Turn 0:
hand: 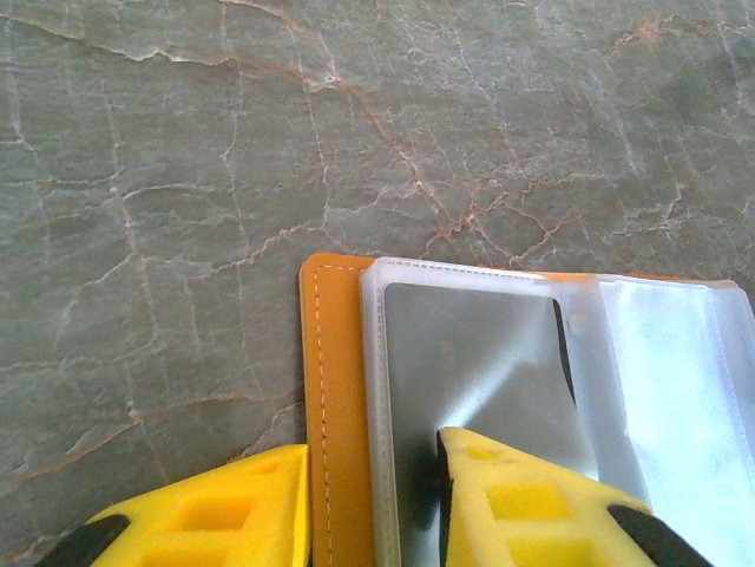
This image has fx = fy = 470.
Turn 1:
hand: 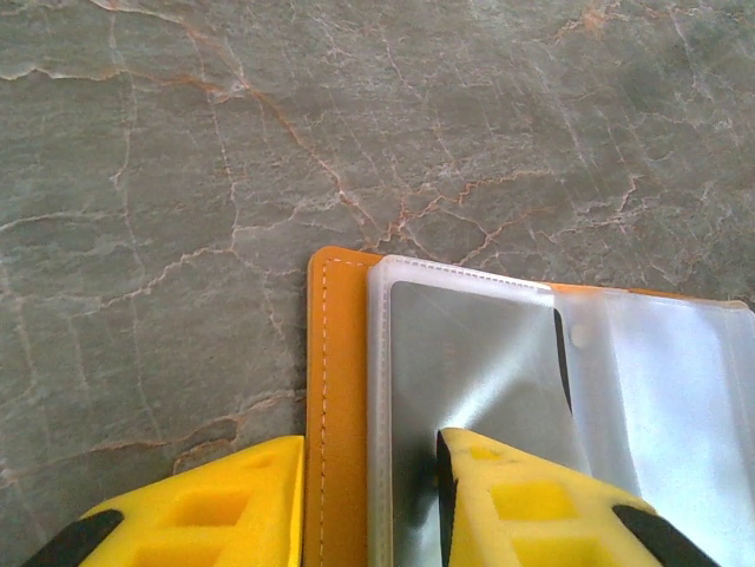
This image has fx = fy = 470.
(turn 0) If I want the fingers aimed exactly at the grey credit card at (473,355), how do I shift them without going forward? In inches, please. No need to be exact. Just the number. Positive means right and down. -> [+1, +0]
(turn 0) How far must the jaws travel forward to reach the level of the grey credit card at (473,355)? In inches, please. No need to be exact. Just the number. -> 1
